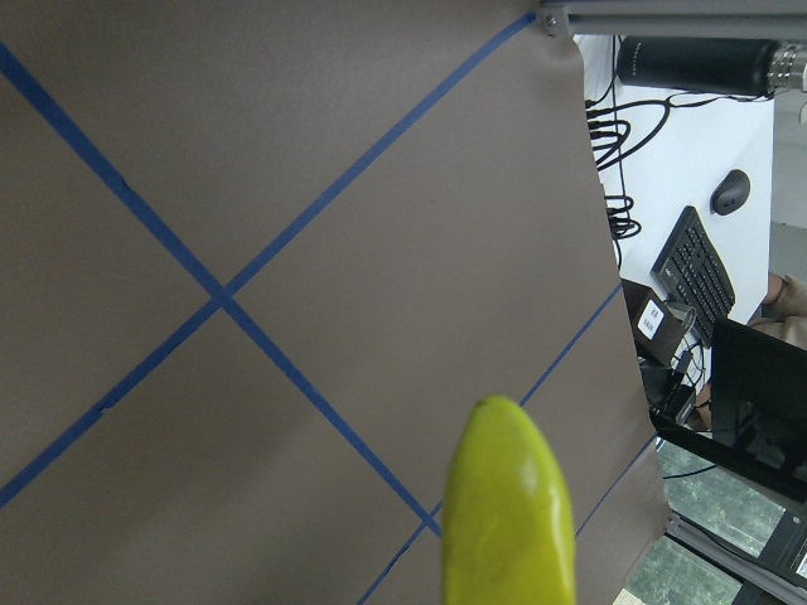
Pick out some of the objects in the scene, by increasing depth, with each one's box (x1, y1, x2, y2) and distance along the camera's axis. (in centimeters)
1. black cylinder: [617, 37, 779, 97], 68.5 cm
2. black monitor: [653, 319, 807, 504], 98.0 cm
3. black computer mouse: [711, 169, 750, 216], 113.6 cm
4. black keyboard: [652, 207, 735, 347], 115.1 cm

